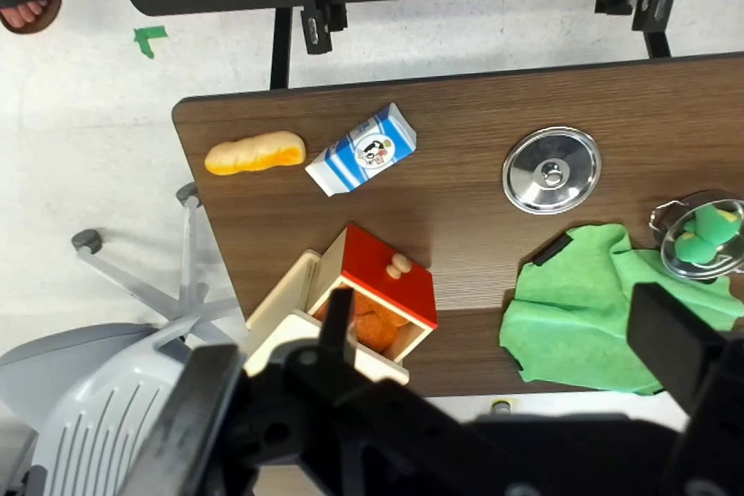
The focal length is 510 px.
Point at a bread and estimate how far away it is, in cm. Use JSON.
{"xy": [254, 153], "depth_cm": 48.6}
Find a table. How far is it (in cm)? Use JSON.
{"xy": [464, 264], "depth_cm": 58.2}
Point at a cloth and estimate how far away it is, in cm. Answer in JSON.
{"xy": [574, 317], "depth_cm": 60.0}
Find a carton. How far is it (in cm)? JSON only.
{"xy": [371, 151], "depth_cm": 46.3}
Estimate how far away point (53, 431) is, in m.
0.843
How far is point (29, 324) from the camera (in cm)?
166.3
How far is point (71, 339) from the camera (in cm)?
104.4
